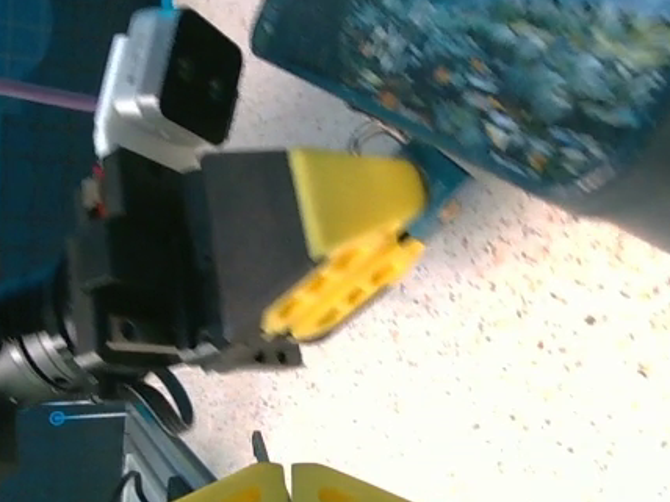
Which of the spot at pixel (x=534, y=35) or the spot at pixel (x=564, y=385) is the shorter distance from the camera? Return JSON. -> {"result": "spot at pixel (x=534, y=35)"}
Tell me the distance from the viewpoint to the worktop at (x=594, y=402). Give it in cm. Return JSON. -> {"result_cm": 21.6}
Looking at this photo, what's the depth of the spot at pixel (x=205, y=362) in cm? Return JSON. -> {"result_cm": 19.4}
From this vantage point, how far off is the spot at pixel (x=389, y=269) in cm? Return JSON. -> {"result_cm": 20.1}
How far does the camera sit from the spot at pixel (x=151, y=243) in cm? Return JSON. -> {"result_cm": 18.8}
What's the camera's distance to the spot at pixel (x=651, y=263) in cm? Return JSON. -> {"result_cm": 20.2}
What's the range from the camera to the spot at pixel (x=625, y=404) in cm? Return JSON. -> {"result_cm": 20.6}
